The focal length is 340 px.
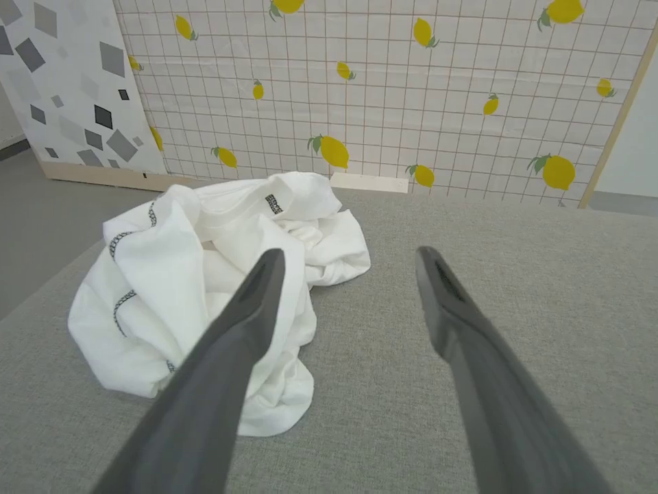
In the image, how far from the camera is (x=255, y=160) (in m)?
1.021

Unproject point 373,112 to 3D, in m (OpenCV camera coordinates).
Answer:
(0.114, -0.347, 0.850)

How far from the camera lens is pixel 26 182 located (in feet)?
4.342

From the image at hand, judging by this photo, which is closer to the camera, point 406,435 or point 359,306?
point 406,435

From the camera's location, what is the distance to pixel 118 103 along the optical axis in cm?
100.0

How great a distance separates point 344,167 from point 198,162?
473 millimetres

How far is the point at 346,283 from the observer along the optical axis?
0.297m

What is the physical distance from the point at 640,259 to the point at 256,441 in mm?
375

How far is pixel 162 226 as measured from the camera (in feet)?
0.700

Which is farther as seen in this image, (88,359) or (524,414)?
(88,359)

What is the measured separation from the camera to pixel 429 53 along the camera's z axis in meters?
0.744

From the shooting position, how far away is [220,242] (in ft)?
0.805

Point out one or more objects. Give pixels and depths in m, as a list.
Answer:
- garment (174, 287): 0.205 m

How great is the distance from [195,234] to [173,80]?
912 mm

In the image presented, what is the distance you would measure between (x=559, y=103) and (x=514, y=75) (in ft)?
0.410

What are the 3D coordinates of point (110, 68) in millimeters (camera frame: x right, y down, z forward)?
(-622, -507, 935)

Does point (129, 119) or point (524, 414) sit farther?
point (129, 119)

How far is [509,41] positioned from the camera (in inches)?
27.25
